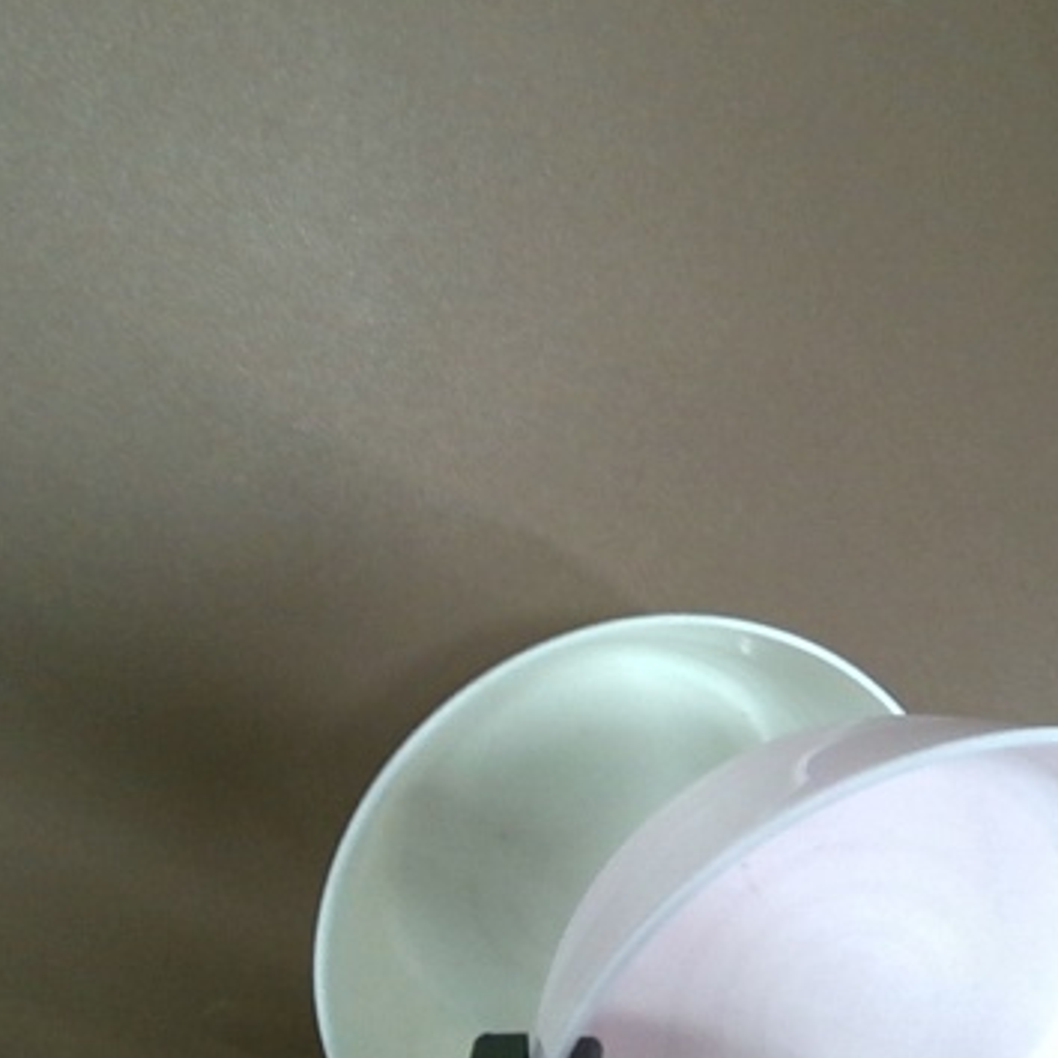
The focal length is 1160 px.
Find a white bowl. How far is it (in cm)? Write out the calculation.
Location: (539, 832)
Opposite edges: (320, 1035), (762, 624)
Size in the image = √((762 − 320)² + (1035 − 624)²) = 604 px
Real size ≈ 10.9 cm
Distance from the camera = focal length × real size ÷ size in the image = 1160 × 10.9 ÷ 604 = 20.9 cm
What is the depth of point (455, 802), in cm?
21.9
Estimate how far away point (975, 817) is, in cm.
16.9
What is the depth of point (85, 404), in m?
0.20
